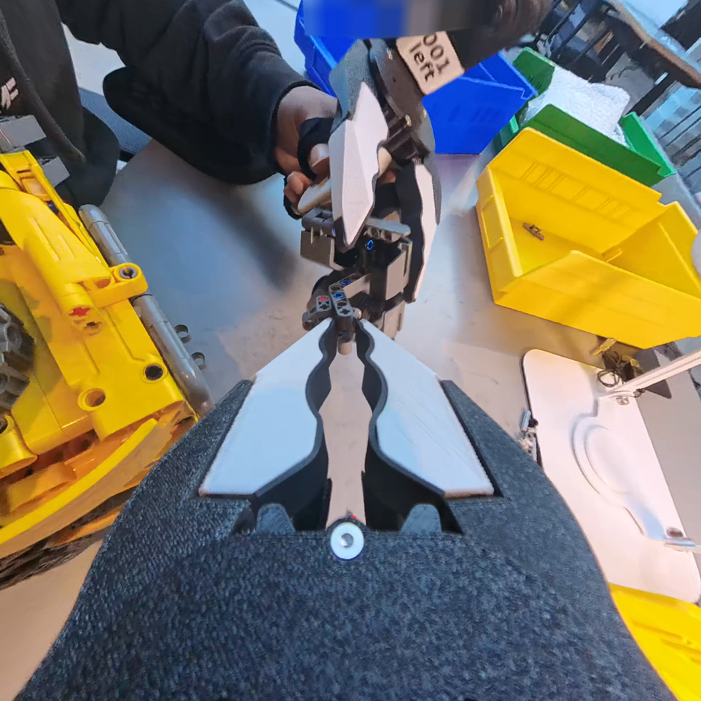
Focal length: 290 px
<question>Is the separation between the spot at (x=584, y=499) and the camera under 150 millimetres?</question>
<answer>No</answer>
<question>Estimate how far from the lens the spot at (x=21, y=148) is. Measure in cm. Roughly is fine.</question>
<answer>Approximately 12 centimetres</answer>
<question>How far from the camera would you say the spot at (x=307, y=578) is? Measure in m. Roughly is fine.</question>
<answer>Approximately 0.05 metres</answer>
